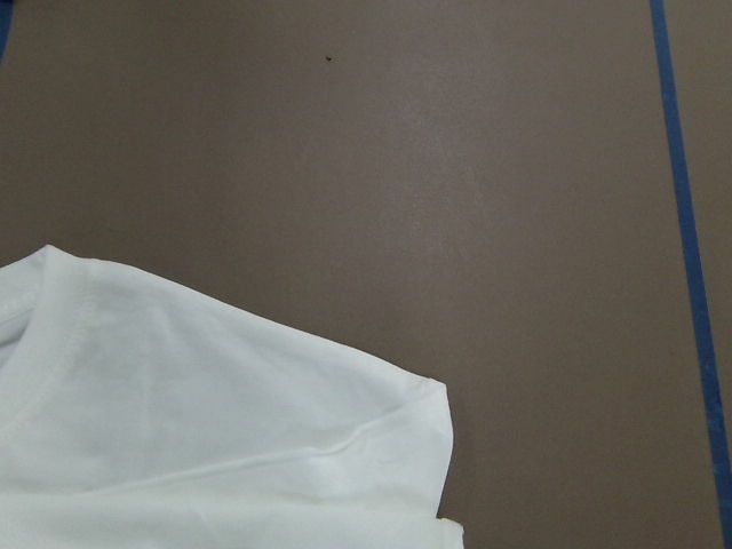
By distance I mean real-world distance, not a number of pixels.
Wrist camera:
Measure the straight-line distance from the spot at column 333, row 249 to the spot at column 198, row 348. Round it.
8 centimeters
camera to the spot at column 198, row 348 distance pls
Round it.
26 centimeters
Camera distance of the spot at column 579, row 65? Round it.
33 centimeters
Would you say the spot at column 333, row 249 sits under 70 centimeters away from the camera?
Yes
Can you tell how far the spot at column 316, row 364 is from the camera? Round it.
26 centimeters
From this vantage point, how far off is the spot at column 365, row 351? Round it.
27 centimeters
